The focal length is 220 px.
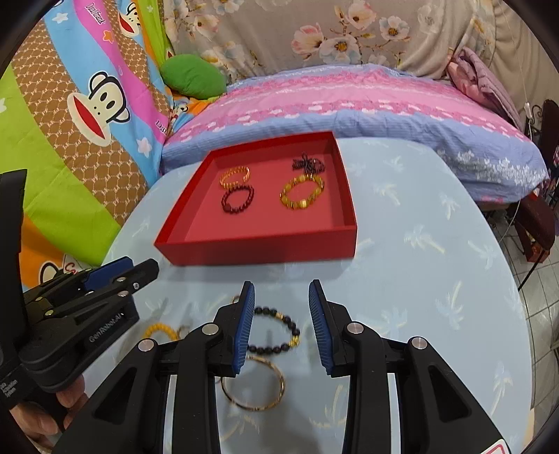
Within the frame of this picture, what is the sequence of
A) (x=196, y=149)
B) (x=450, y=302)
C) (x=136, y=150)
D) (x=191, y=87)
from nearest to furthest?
(x=450, y=302), (x=136, y=150), (x=196, y=149), (x=191, y=87)

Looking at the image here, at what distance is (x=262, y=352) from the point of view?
0.18 metres

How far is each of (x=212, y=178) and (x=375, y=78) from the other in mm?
846

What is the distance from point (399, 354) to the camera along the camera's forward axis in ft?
0.22

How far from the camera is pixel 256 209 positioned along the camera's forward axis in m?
0.32

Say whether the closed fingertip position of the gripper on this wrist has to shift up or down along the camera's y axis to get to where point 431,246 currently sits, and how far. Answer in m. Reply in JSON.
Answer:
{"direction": "up", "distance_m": 0.023}

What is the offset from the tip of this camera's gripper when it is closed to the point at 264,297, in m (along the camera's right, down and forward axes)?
(-0.018, 0.030, 0.095)

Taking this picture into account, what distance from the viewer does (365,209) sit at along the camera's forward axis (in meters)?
0.27

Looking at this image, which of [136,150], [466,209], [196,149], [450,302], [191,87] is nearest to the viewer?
[450,302]

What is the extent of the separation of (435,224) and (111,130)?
66.8 centimetres

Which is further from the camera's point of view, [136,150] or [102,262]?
[136,150]

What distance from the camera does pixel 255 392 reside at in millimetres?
158

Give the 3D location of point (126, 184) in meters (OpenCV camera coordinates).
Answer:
(-0.361, -0.118, 0.405)

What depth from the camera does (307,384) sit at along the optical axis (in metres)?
0.16

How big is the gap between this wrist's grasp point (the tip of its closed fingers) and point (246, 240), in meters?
0.10

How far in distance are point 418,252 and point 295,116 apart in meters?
0.42

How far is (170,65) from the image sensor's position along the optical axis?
0.64 m

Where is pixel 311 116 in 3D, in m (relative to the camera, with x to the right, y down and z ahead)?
(0.072, -0.281, 0.456)

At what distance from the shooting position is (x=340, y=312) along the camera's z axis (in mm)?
90

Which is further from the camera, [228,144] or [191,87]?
[191,87]

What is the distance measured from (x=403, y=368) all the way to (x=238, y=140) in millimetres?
536

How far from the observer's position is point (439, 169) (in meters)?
0.30

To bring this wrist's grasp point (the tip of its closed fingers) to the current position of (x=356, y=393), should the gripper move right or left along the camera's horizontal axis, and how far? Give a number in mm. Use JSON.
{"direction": "right", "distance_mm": 21}

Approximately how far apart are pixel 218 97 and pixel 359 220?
3.080ft

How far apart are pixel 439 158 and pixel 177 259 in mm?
489

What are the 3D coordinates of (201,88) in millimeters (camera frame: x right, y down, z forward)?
(-355, -655, 758)

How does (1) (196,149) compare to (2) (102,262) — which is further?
(1) (196,149)
